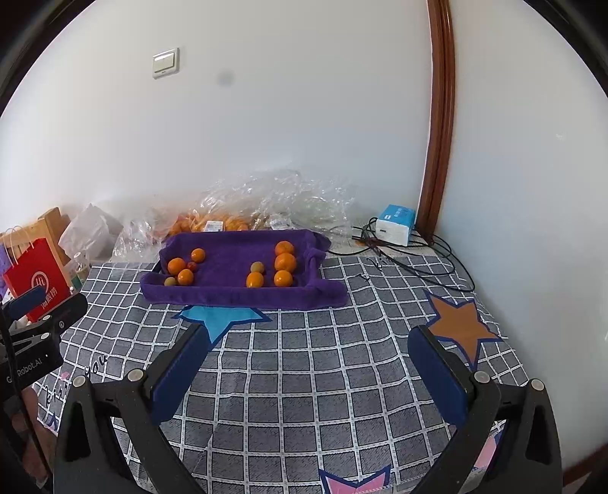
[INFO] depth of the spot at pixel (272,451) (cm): 19.3
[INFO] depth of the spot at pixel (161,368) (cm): 6.7
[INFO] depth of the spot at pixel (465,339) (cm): 31.1
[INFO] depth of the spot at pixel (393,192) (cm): 68.0
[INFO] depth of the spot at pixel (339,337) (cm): 33.4
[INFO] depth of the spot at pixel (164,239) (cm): 51.2
